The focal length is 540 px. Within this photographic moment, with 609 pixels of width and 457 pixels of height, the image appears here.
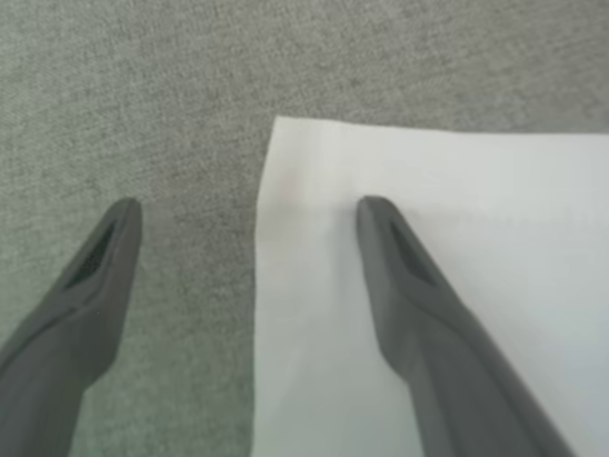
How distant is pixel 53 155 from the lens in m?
0.108

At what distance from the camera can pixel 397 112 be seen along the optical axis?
0.110 meters

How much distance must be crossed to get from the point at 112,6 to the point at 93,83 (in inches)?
0.86

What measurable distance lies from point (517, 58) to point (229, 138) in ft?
0.200

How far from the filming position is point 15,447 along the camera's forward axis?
0.202 ft

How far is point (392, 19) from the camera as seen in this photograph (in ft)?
0.377

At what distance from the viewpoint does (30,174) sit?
0.107 meters

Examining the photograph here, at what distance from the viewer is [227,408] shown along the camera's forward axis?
96mm

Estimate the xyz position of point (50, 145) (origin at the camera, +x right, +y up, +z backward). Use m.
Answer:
(-0.054, 0.018, -0.109)

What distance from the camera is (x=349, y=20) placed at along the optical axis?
115mm

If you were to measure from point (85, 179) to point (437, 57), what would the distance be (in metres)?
0.077

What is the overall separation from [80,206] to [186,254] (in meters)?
0.025

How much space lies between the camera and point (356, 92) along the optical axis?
0.363 ft

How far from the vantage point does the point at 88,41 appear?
0.117 meters

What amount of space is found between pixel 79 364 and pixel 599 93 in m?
0.108

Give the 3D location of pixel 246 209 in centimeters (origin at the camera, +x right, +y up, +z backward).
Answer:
(-1.1, 0.4, -10.5)

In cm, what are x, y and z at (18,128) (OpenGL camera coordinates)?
(-6.3, 2.2, -11.1)
